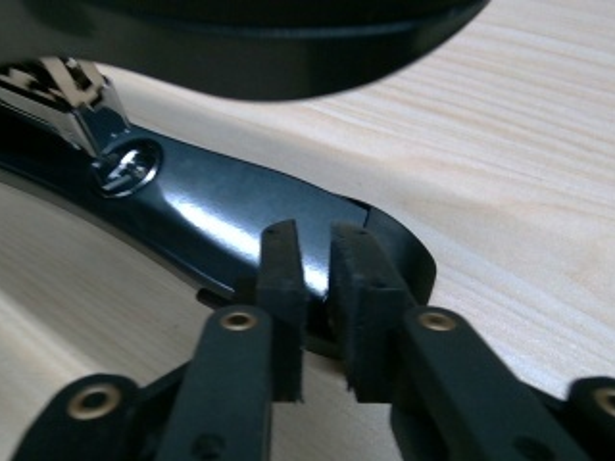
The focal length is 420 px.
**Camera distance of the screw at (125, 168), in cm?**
approximately 14.0cm

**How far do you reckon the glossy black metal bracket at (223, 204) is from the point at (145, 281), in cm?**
approximately 3.7cm

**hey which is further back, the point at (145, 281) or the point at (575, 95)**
the point at (575, 95)

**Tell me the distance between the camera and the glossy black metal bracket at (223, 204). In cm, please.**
approximately 13.3cm

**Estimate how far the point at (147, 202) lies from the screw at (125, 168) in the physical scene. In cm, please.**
approximately 1.7cm

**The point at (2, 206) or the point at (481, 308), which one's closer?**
the point at (481, 308)

